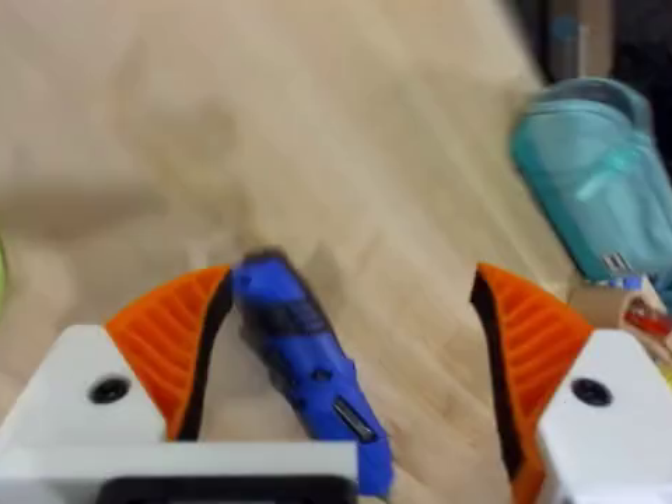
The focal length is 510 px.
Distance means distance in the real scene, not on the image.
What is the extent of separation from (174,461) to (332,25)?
0.34 m

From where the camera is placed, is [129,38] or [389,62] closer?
[129,38]

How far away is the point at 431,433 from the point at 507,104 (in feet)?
1.05

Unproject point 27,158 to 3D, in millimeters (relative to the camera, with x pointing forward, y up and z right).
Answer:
(277, 51, -167)

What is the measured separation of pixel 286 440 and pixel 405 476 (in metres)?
0.13

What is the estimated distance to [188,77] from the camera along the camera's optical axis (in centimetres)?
31.8

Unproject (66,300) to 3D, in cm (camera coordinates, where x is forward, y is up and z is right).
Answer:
(29.7, -2.8, -15.6)

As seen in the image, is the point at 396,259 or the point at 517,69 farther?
the point at 517,69

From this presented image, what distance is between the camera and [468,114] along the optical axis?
1.522ft

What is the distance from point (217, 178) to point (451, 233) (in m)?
0.23

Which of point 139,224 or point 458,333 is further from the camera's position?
point 458,333

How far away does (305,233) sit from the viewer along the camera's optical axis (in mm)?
382

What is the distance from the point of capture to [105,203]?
0.30m

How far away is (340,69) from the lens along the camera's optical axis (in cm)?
38.1

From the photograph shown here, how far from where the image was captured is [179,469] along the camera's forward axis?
3.91 inches

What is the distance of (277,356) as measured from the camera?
341mm

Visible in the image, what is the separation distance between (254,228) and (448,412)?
0.27m

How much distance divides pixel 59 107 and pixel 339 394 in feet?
0.81

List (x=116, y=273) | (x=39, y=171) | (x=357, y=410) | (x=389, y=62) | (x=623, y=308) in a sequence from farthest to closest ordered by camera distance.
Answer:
(x=623, y=308)
(x=389, y=62)
(x=357, y=410)
(x=116, y=273)
(x=39, y=171)

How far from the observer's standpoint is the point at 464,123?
0.46 metres

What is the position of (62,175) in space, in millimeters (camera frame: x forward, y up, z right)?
(288, 43, -154)

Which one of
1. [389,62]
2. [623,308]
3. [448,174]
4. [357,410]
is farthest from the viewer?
[623,308]

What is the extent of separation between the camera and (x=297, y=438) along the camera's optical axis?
39.5 cm
